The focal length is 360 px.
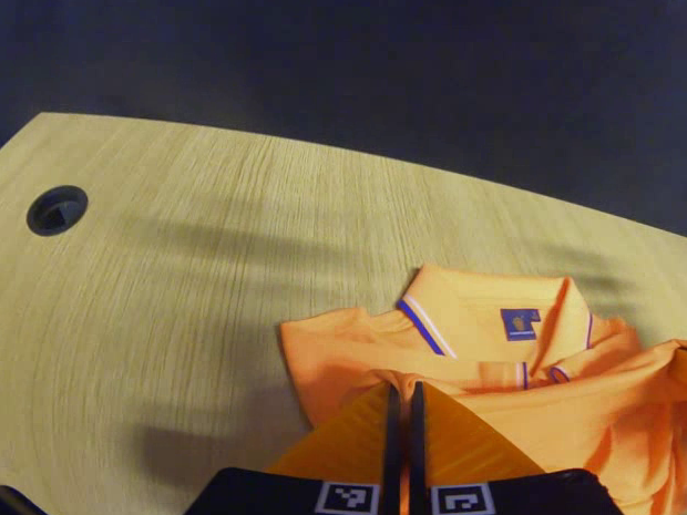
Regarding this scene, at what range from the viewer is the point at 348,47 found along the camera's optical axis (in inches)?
9.54

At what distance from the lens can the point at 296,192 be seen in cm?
29.3

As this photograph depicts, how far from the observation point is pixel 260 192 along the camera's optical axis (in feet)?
0.931

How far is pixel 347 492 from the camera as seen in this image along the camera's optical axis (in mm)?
66

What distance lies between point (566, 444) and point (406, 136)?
32.9 cm

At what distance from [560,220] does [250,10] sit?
1.345 feet

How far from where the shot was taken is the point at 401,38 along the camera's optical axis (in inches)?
9.06

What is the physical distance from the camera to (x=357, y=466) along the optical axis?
0.085 metres

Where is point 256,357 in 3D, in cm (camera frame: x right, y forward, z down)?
(-5.2, 19.5, 6.6)

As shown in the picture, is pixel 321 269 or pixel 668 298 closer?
pixel 321 269

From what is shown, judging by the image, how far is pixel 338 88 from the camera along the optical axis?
0.280 metres

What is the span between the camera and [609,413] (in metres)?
0.170

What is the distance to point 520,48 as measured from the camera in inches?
8.64

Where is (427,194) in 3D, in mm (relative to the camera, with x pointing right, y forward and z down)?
(81, 332, -70)

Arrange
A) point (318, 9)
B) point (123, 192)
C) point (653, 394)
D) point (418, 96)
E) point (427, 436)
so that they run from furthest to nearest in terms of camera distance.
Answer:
point (418, 96) → point (123, 192) → point (318, 9) → point (653, 394) → point (427, 436)

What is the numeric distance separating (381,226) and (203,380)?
190 millimetres

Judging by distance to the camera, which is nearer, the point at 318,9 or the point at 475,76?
the point at 318,9

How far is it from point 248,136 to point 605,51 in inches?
14.00

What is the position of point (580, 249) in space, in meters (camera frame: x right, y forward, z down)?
(0.264, 0.335, -0.006)

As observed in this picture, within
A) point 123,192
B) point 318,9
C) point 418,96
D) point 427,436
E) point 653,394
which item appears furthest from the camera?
point 418,96

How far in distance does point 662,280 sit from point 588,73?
1.112 ft
